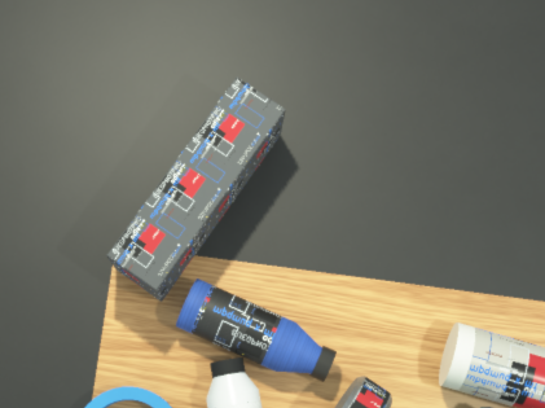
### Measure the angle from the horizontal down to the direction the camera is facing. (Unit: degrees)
79

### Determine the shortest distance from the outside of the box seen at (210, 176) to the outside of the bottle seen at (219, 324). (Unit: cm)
1.7

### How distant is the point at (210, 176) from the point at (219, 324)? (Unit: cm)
13.1

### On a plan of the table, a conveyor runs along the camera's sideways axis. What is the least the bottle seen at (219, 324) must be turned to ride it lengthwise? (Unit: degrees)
24

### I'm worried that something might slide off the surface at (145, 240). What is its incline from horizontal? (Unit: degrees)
0

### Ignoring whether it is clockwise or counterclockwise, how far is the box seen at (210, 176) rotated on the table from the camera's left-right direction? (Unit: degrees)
55

